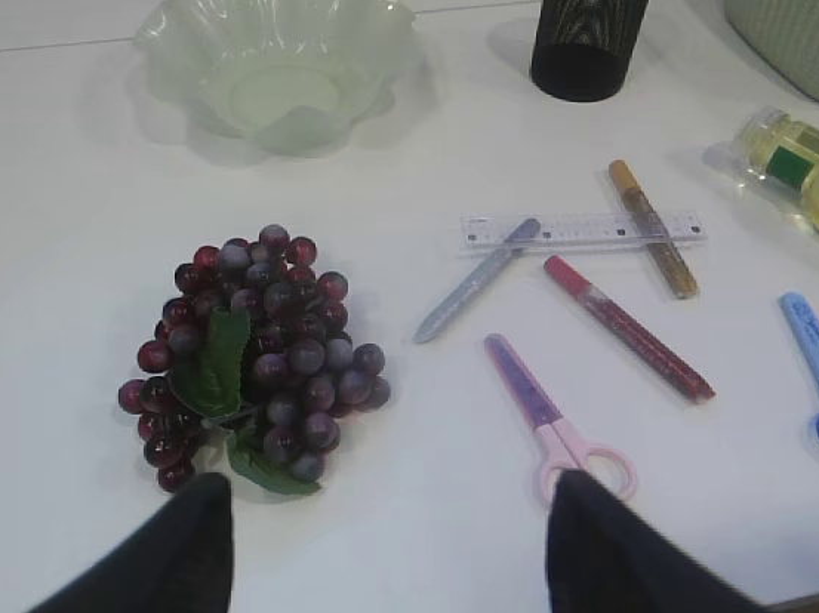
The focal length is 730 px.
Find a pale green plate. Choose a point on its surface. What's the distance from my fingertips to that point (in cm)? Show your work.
Where the fingertips would meet: at (390, 521), depth ≈ 12.0 cm
Pale green plate: at (280, 65), depth ≈ 63.4 cm
Ahead = object depth − fingertip depth = 63.4 − 12.0 = 51.4 cm
Right of the fingertips ≈ -8.5 cm
Down from the fingertips ≈ -26.0 cm
Straight-line distance = √(ahead² + right² + down²) = √(51.4² + (-8.5)² + (-26.0)²) = 58.2 cm
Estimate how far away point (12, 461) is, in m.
0.393
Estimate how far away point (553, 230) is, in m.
0.499
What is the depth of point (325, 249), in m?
0.496
